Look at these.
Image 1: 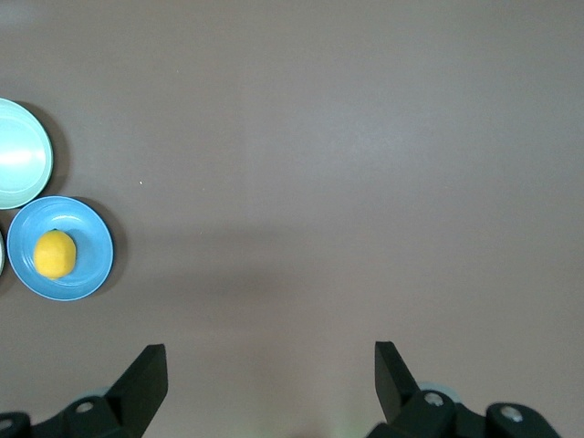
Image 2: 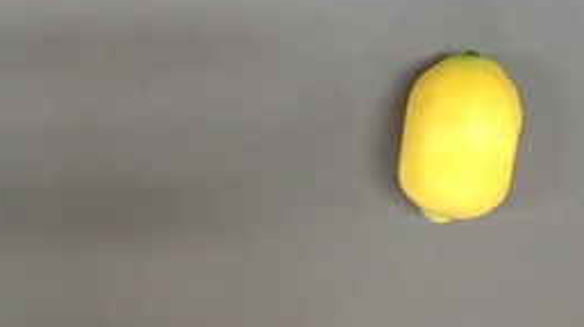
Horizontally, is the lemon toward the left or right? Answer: Right.
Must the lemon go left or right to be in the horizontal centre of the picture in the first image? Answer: Right.
